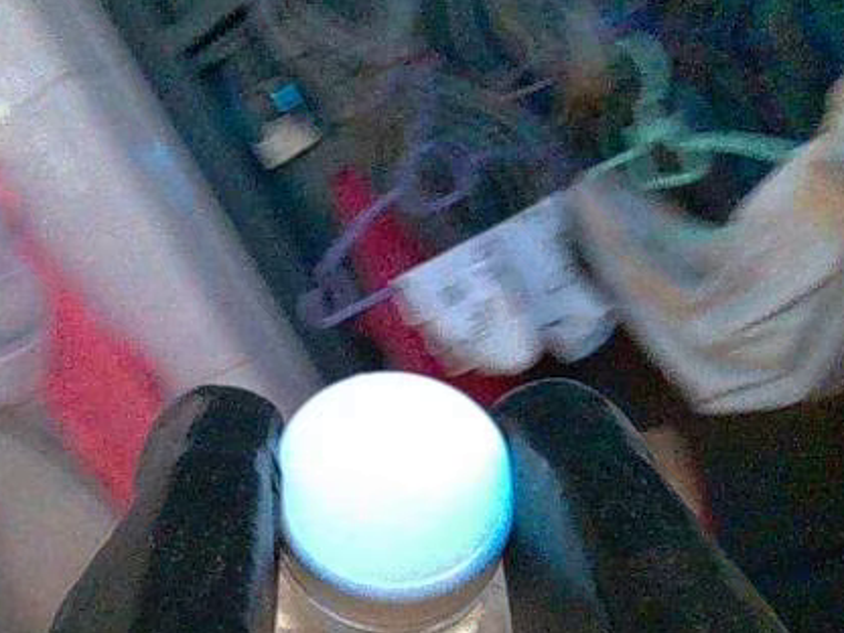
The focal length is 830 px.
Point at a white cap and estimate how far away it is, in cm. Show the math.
Position in the image: (396, 475)
Endpoints: (391, 375), (403, 624)
Size in pixels = √((403 − 391)² + (624 − 375)²) = 249 px
Real size ≈ 2.8 cm
Depth = focal length × real size ÷ size in pixels = 830 × 2.8 ÷ 249 = 9.3 cm
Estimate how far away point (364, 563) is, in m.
0.084
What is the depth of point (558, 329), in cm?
57.9
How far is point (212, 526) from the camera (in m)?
0.070
